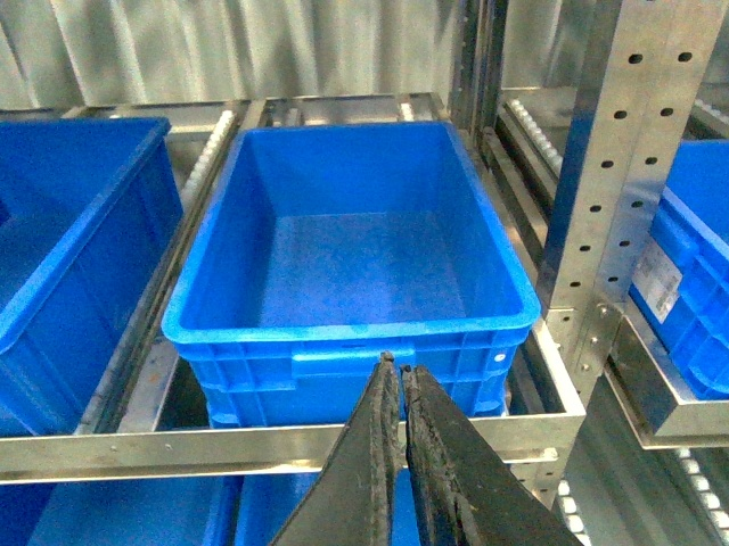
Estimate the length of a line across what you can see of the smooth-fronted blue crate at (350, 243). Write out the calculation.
Actual size ≈ 31.8 cm
Edge pixels: (179, 281), (519, 266)
Apparent size = √((519 - 179)² + (281 - 266)²) = 340 px
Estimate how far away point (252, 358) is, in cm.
38.4
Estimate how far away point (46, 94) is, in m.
1.215
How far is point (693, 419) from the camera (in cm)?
47.0
